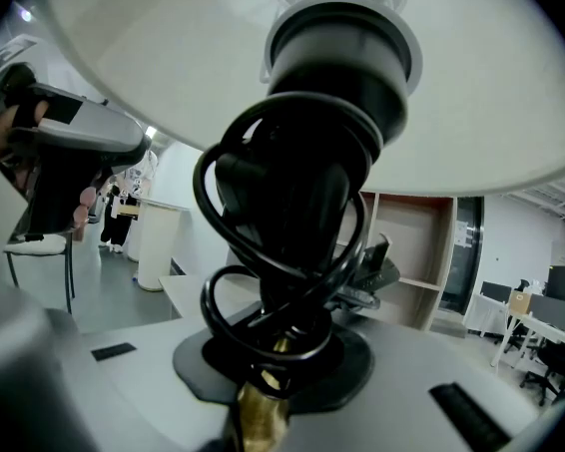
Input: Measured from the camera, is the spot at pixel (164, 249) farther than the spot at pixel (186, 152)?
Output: No
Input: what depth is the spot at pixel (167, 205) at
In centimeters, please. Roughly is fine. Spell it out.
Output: Ninety-six centimetres
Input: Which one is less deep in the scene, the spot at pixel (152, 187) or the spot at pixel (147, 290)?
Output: The spot at pixel (147, 290)
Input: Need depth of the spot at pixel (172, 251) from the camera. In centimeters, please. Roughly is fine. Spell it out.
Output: One hundred ten centimetres
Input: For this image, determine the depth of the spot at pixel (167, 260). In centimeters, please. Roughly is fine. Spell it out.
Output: One hundred five centimetres
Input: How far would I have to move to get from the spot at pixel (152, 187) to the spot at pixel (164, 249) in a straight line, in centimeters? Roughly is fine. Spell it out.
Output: Three hundred fifteen centimetres
